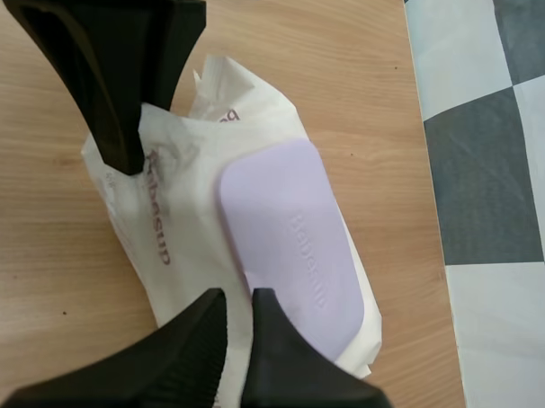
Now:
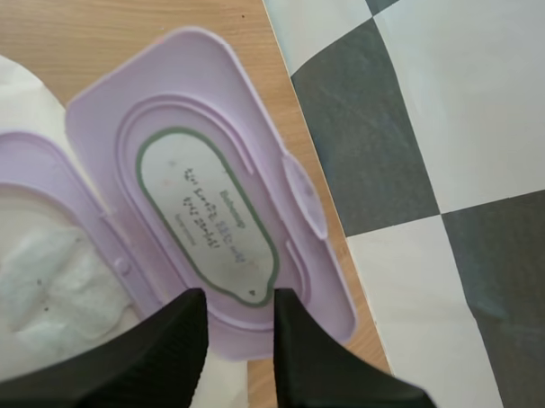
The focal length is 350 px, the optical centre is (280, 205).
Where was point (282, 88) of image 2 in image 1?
[415, 130]
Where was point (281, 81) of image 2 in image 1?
[414, 124]
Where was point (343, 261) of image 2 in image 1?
[439, 285]
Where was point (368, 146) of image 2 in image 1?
[484, 191]
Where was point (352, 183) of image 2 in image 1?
[461, 220]
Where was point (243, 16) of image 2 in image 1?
[395, 68]
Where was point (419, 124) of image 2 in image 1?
[538, 181]
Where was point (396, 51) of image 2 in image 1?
[528, 117]
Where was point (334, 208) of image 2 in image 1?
[439, 238]
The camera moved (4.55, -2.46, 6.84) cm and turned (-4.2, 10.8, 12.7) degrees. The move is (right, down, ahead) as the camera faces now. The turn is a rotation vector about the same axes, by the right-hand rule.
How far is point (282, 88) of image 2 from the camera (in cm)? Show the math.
Same point in image 1: (415, 130)
Lens distortion: small
With the camera's turn undone = (415, 130) rotated by (4.2, -10.8, -12.7) degrees = (324, 87)
Shift in x = 324 - 282 = 42 px
Pixels from centre = 324 - 280 = 44 px
Depth = (focal length * move right - pixels from centre * move ahead) / shift = (350 * 4.55 - 44 * 6.84) / 42 = (1592.5 - 300.96) / 42 = 1291.54 / 42 = 30.8 cm
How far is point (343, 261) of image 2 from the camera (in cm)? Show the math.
Same point in image 1: (439, 285)
Lens distortion: small
With the camera's turn undone = (439, 285) rotated by (4.2, -10.8, -12.7) degrees = (374, 227)
Shift in y = 227 - 261 = -34 px
Pixels from centre = 227 - 205 = 22 px
Depth = (focal length * move down - pixels from centre * move ahead) / shift = (350 * (-2.46) - 22 * 6.84) / (-34) = (-861 - 150.48) / (-34) = -1011.48 / (-34) = 29.7 cm
